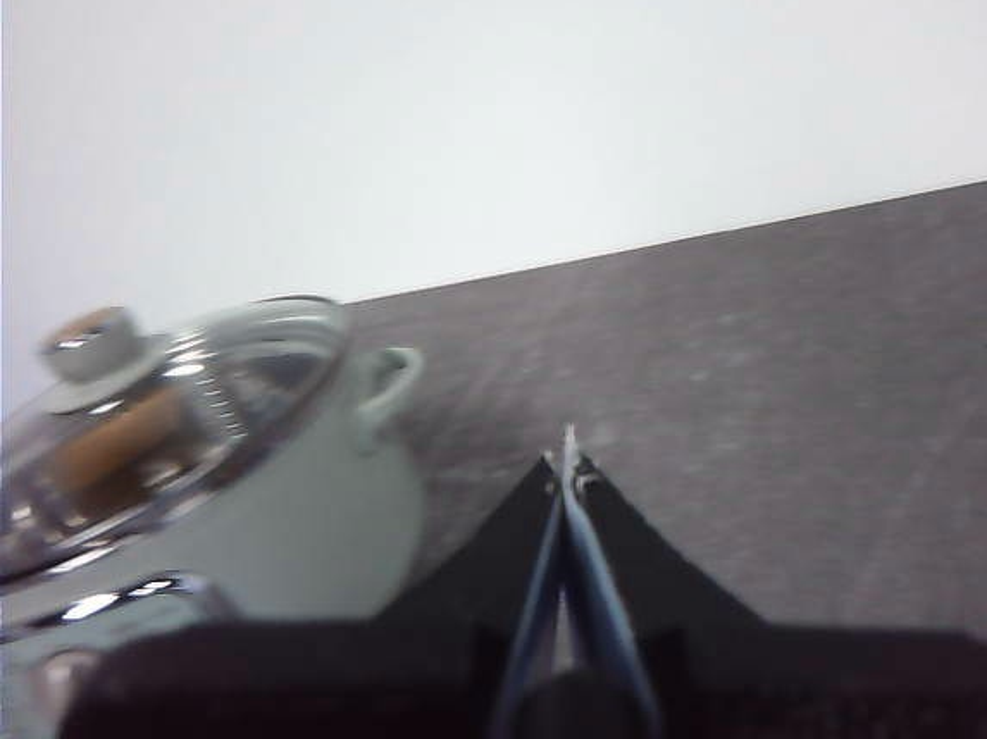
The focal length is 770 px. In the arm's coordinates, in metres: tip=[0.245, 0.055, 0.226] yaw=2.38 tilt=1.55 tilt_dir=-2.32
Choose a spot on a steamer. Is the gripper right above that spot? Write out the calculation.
Steamer: at (257, 500)
Where the gripper would land: below the picture
Gap right in the picture ≈ -0.163 m
Gap up in the picture ≈ 0.176 m
Picture right, in the arm's axes = (cos(yaw), sin(yaw)) = (cos(2.38), sin(2.38)) = (-0.724, 0.690)
Picture up, in the arm's axes = (-sin(yaw), cos(yaw)) = (-0.690, -0.724)
Move = gap right * picture right + gap up * picture up = -0.163 * (-0.724, 0.690) + 0.176 * (-0.690, -0.724) = (-0.003, -0.240) m
Target = tip + move = (0.245, 0.055) + (-0.003, -0.240) = (0.242, -0.185) m
Length of the move = sqrt((-0.003)^2 + (-0.240)^2) = 0.240 m
Lined up (within 0.02 m)? 0.240 >= 0.02, so no
